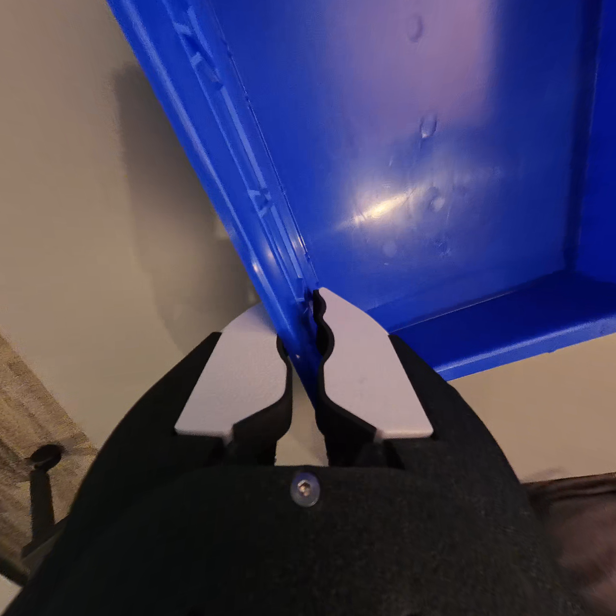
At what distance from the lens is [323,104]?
142 millimetres

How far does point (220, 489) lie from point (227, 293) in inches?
6.22

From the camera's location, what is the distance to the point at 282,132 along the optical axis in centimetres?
14.7

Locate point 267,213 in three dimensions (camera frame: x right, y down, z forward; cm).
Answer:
(-1.7, -4.0, 11.0)

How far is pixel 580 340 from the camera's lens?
16.1cm

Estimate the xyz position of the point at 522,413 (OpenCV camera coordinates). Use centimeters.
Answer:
(21.9, 10.8, 26.4)

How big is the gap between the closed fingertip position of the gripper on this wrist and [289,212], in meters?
0.059

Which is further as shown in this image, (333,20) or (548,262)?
(548,262)

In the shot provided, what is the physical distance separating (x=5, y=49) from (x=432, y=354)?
0.291 metres

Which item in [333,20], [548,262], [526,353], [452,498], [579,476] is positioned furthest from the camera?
[579,476]

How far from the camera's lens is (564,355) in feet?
0.763

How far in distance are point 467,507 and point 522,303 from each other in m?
0.188

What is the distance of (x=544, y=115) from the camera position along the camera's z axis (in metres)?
0.149

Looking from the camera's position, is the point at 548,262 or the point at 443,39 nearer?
the point at 443,39

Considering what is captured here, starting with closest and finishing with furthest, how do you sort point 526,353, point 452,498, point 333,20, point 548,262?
point 452,498 → point 333,20 → point 526,353 → point 548,262

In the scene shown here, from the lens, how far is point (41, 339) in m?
0.205

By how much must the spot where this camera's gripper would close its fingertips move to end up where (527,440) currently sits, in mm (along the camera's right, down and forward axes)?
(242, 153, 140)

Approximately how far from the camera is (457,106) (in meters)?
0.146

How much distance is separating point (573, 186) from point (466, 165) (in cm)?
7.6

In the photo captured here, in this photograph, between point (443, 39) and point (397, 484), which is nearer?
point (397, 484)

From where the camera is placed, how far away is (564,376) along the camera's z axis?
24.3 cm

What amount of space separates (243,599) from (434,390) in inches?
2.44

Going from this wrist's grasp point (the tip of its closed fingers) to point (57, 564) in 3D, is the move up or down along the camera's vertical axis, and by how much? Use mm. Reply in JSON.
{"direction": "down", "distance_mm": 50}

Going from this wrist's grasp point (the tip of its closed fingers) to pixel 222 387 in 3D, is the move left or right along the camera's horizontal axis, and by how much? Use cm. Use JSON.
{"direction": "left", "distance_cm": 2.4}

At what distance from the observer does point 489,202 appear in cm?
17.0

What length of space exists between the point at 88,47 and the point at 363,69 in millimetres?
141

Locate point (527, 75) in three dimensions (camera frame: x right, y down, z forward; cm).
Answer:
(12.0, -12.6, 14.0)
